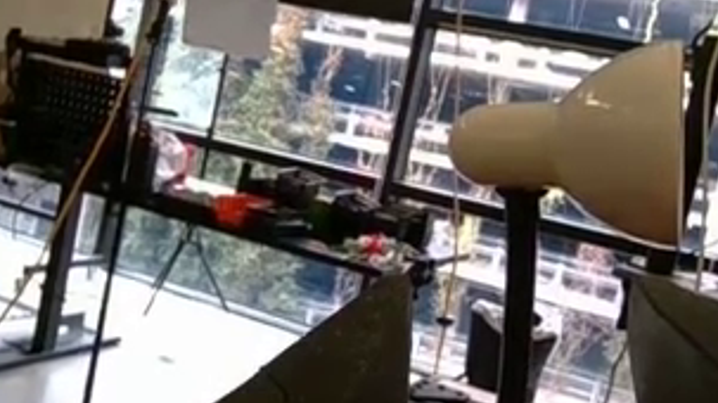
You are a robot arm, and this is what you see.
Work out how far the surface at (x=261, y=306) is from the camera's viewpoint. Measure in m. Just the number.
3.479
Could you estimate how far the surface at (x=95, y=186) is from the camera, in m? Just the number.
2.268
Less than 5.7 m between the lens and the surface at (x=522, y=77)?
Yes
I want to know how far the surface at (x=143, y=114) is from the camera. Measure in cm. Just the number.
226.8
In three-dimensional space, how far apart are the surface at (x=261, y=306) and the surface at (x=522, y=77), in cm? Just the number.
152.1
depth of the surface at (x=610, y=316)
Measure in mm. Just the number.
3067
